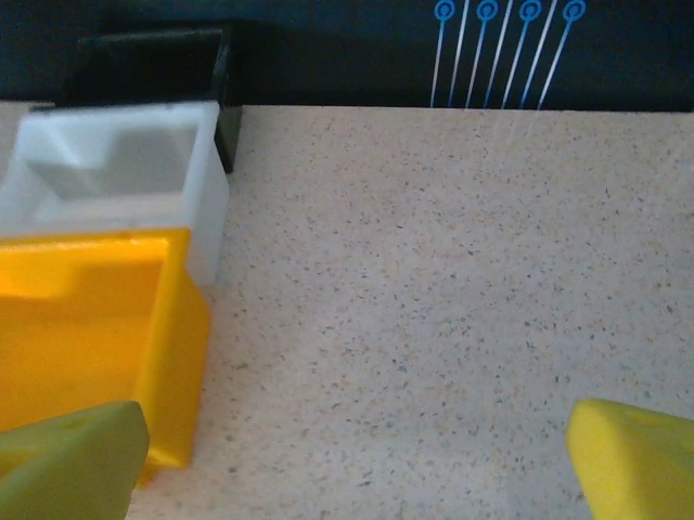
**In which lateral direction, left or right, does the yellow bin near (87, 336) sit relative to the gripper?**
left

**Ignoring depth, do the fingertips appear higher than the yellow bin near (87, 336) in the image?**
no

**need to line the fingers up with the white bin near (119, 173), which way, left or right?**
left

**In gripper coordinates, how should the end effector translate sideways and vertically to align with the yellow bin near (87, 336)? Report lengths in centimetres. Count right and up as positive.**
(-18, -9)

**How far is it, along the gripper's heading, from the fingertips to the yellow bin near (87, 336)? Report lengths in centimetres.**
16

